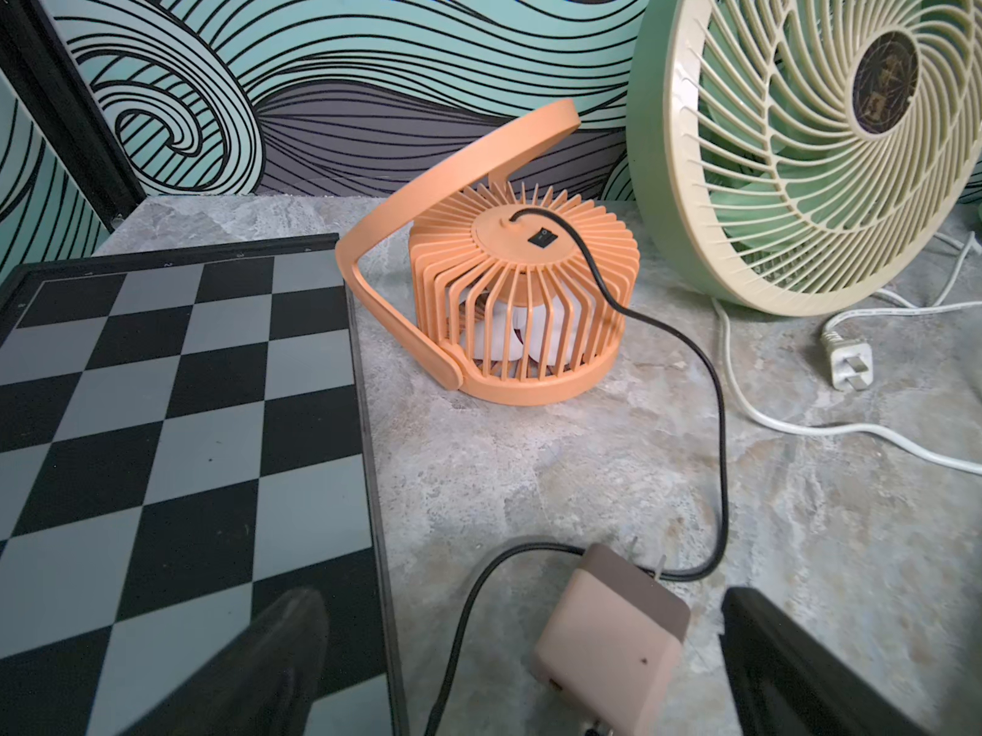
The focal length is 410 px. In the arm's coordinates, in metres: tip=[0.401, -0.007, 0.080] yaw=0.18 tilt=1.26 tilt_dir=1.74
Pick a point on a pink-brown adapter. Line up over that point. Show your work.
Pink-brown adapter: at (609, 636)
Spot straight below the gripper: (513, 675)
Offset right in the image ≈ 0.031 m
Offset up in the image ≈ 0.007 m
Image right, in the arm's axes = (cos(yaw), sin(yaw)) = (cos(0.18), sin(0.18)) = (0.984, 0.179)
Image up, in the arm's axes = (-sin(yaw), cos(yaw)) = (-0.179, 0.984)
Move = offset right × image right + offset up × image up = 0.031 × (0.984, 0.179) + 0.007 × (-0.179, 0.984) = (0.029, 0.012) m
Goal = tip + move = (0.401, -0.007) + (0.029, 0.012) = (0.430, 0.005) m
Length of the move = √(0.029² + 0.012²) = 0.031 m
Lined up already (within 0.02 m)? 0.031 ≥ 0.02, so no
